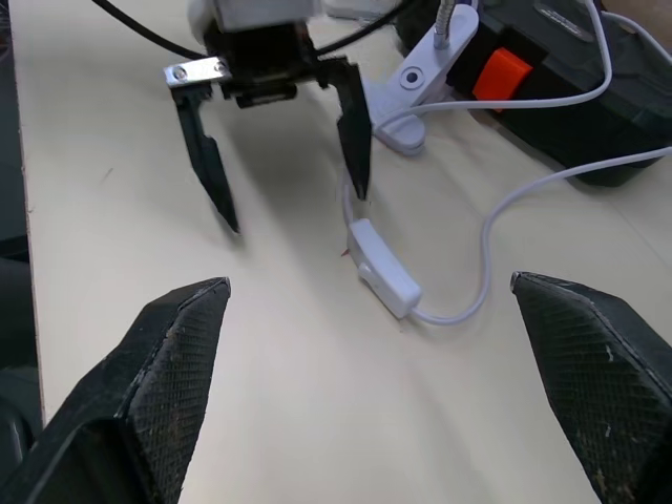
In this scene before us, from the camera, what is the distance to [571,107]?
30.1cm

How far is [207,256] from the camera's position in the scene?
0.23 m

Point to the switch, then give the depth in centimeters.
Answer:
[383, 279], 23.3 centimeters

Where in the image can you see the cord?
[485, 252]

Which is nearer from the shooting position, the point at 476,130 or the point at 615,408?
the point at 615,408

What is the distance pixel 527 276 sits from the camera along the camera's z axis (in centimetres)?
9.6

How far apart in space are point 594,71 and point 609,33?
2.25 inches

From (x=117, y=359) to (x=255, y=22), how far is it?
165 millimetres

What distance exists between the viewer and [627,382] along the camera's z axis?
6.3 cm

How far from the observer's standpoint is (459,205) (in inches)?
11.61

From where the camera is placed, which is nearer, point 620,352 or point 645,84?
point 620,352

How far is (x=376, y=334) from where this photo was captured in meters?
0.23

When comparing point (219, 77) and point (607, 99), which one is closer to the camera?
point (219, 77)

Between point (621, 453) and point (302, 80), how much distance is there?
0.22 metres

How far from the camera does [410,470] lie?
194 millimetres

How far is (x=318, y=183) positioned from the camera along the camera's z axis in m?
0.28

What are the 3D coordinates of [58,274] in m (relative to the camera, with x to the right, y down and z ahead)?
(-0.144, 0.012, 0.217)

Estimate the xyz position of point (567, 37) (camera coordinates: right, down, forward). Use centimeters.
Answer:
(18.2, -16.4, 31.3)

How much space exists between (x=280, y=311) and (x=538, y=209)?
210mm
